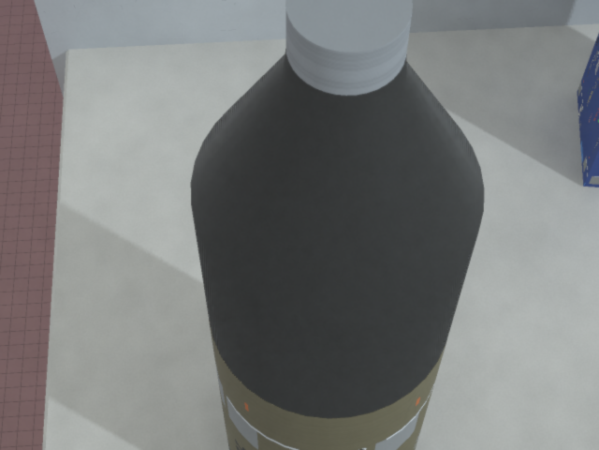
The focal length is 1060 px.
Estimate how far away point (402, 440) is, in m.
0.413
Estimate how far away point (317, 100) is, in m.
0.260
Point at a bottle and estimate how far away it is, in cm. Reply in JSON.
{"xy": [334, 236], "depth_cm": 28.1}
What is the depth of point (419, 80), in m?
0.285
